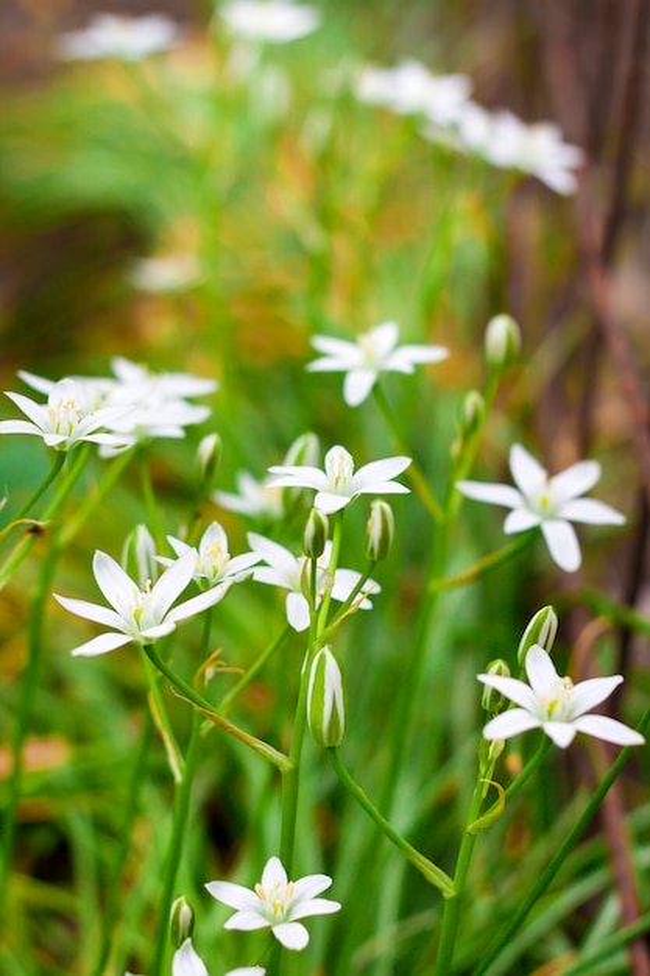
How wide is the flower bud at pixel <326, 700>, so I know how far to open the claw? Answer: It measures about 0.3 inches.
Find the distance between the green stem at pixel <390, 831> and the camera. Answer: I'd estimate 14.6 inches.
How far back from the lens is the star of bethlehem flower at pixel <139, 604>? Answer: 15.1 inches, roughly.
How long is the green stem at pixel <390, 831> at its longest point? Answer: It's 1.6 inches long.
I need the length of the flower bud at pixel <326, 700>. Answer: About 0.8 inches.
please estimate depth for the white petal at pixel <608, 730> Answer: Maybe 14.0 inches.
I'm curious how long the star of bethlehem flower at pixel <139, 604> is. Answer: Around 1.3 inches long.
